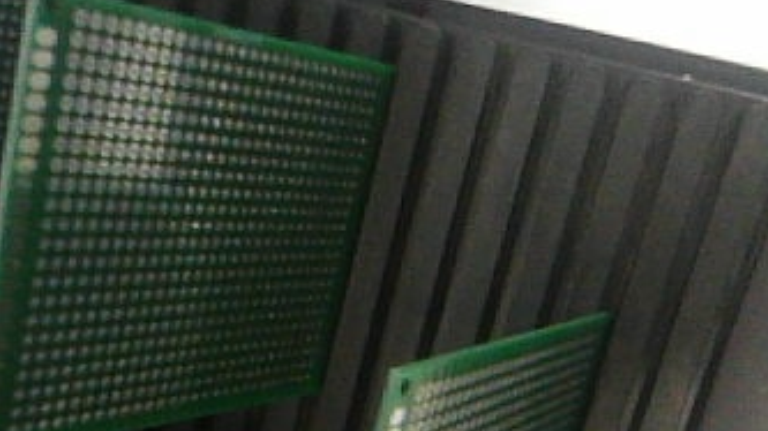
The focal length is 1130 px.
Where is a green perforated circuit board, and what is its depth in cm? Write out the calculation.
Location: (192, 157)
Opposite edges: (147, 424), (214, 23)
Size in the image = sqrt((214 - 147)^2 + (424 - 23)^2) = 407 px
True size ≈ 5.9 cm
Depth = focal length * true size / size in the image = 1130 * 5.9 / 407 = 16.4 cm
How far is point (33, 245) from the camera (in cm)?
14.3
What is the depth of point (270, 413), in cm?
21.0
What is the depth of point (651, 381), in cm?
19.5
